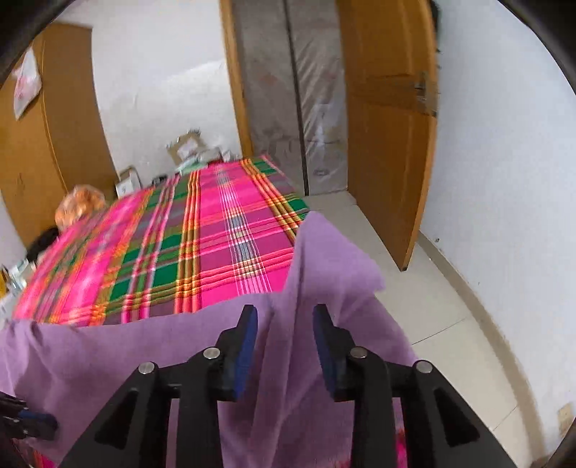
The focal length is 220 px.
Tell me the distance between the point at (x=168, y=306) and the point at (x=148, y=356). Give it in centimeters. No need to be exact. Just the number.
7
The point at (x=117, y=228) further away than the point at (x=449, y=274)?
no
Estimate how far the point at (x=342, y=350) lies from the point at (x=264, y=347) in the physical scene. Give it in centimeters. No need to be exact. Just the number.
9
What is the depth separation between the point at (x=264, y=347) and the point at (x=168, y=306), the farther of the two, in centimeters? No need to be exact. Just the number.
6
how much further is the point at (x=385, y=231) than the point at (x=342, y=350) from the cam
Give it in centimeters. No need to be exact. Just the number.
119
